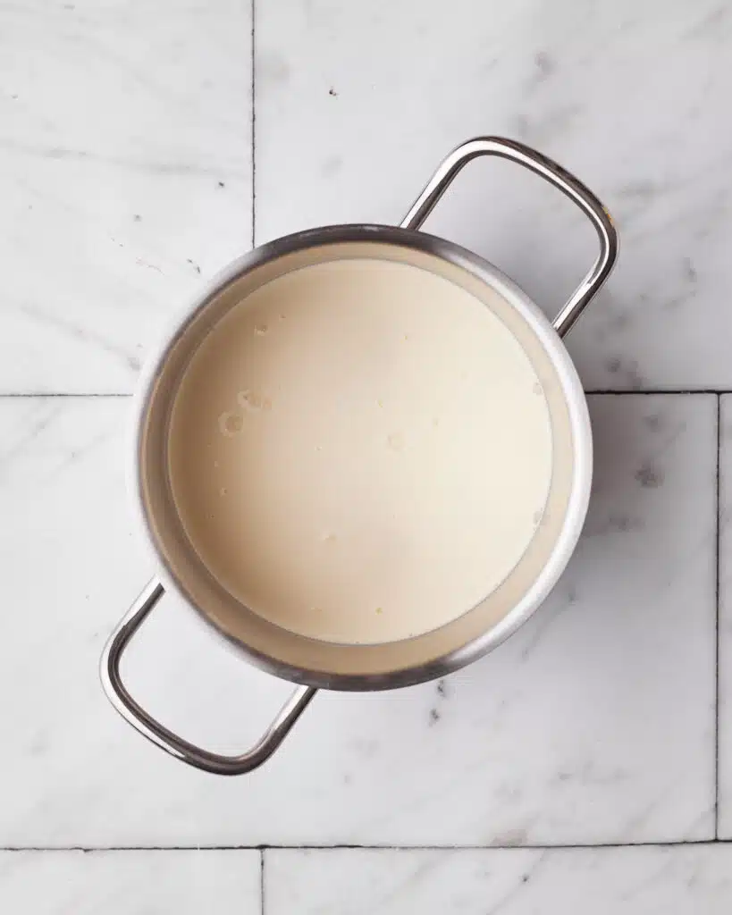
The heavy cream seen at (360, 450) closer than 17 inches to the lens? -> nope
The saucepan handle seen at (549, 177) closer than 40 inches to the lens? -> yep
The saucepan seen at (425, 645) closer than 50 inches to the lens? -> yep
